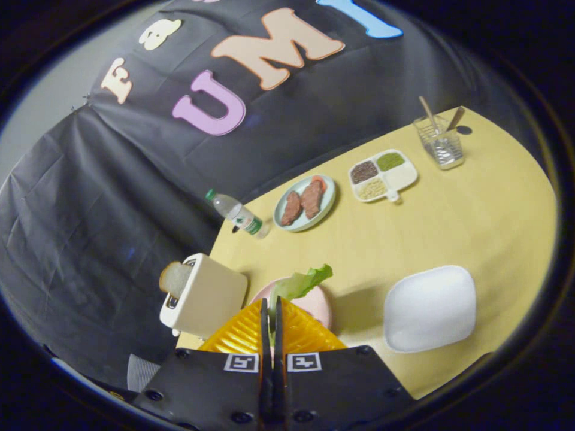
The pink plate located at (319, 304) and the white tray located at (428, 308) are 199 millimetres apart.
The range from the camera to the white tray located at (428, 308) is 199 millimetres.
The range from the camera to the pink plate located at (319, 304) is 327 millimetres.
